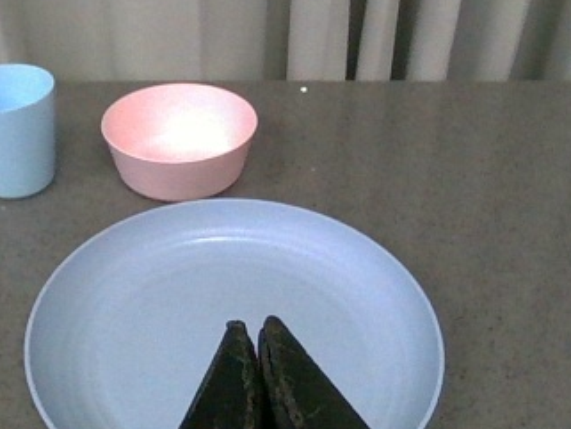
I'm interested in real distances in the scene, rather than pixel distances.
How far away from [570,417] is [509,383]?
3.3cm

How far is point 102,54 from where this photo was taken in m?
0.709

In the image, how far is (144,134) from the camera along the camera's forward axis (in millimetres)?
581

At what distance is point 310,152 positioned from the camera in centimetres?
61.1

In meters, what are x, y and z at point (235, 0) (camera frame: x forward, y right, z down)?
(0.669, -0.048, -0.205)

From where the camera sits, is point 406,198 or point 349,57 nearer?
point 406,198

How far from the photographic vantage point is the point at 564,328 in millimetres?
457

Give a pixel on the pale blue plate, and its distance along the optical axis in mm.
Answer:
[162,312], 428 mm

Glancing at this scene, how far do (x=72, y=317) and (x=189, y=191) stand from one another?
0.496ft

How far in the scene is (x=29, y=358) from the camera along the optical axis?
0.362m

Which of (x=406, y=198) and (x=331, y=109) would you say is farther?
(x=331, y=109)

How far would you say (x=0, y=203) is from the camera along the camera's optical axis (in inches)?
20.60

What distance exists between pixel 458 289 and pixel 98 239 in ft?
0.769

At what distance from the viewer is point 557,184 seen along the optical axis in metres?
0.591

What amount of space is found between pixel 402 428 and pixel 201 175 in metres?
0.237

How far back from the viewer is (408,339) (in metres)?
0.412

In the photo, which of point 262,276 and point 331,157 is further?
point 331,157

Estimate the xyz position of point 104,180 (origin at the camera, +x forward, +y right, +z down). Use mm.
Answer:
(557, -146, -27)
